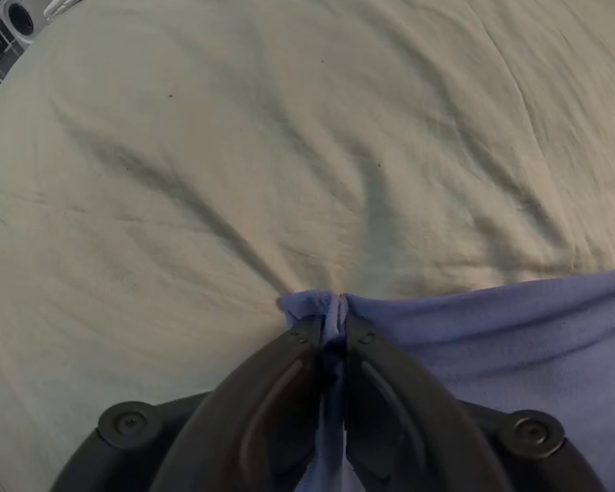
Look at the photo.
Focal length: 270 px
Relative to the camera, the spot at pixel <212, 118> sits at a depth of 12.3 cm.
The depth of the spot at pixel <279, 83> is 12.4 cm.
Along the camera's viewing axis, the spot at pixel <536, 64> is 11.3 cm out.
